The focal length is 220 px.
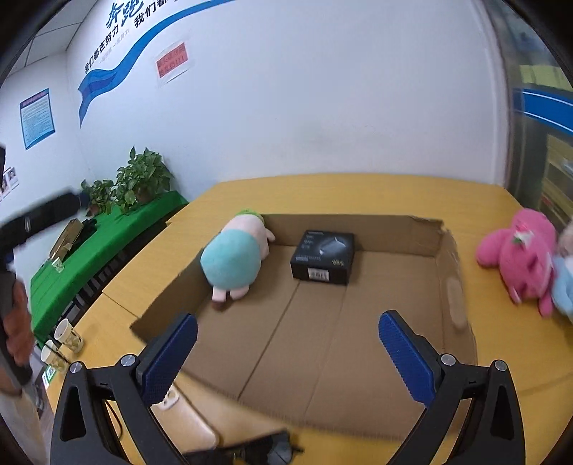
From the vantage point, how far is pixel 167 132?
37.88 inches

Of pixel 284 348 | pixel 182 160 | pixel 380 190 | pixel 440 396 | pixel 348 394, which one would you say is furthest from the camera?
pixel 182 160

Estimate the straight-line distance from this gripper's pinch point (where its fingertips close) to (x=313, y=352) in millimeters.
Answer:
188

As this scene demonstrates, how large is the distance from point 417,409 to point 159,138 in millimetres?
1471

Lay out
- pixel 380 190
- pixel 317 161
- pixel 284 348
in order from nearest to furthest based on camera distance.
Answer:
pixel 284 348, pixel 380 190, pixel 317 161

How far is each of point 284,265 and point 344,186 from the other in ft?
1.38

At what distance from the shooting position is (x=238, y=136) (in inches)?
34.41

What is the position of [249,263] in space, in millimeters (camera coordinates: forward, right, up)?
(367, -63, -24)

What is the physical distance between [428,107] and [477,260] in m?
0.57

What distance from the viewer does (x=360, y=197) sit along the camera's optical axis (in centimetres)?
62.9

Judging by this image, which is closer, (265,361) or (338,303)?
(265,361)

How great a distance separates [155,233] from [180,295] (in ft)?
3.25

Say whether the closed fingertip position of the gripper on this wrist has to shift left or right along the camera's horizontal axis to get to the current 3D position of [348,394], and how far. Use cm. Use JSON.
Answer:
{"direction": "right", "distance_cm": 7.4}

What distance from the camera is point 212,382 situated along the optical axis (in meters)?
0.26

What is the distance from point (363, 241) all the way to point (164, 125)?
1176 mm

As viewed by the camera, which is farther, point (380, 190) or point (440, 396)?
point (380, 190)

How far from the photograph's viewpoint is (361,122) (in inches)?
26.65

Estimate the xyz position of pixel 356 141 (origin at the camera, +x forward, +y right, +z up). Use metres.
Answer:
(0.730, 0.257, 0.404)

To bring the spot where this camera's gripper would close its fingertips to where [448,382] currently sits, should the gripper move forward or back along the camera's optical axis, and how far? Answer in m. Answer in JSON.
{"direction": "back", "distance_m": 0.079}

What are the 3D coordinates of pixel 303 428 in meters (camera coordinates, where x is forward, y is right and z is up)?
(0.200, 0.019, -0.214)

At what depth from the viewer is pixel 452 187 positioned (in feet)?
1.97

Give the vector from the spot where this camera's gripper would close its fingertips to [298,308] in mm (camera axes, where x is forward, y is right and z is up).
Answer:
(219, 17, -59)

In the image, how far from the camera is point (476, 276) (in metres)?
0.31

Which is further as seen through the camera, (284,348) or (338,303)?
(338,303)

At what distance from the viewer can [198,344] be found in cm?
31.9

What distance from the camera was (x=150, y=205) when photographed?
3.585ft

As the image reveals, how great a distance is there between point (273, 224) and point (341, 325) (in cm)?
26.1
